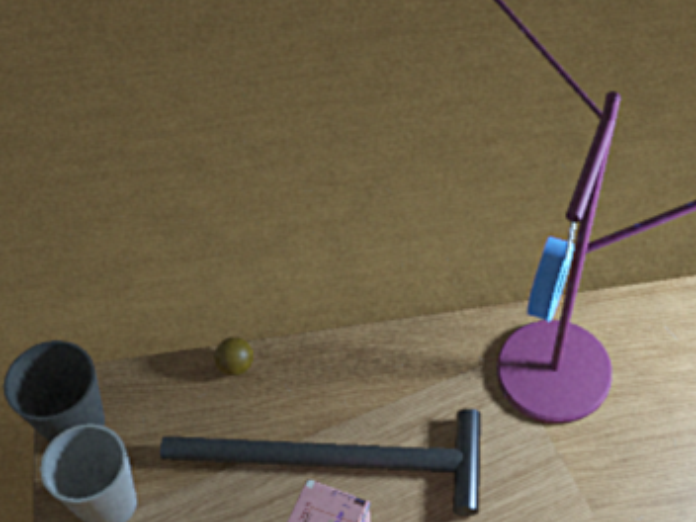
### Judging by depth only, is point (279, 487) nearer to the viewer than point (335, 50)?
yes

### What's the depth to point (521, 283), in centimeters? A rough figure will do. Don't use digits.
two hundred twenty-one centimetres

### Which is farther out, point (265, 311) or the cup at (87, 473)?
point (265, 311)

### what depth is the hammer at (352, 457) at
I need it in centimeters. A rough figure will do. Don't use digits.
one hundred fifteen centimetres

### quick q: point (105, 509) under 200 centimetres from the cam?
yes

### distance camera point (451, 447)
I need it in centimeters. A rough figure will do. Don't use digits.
one hundred eighteen centimetres

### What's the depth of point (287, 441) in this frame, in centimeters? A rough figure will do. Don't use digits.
one hundred seventeen centimetres

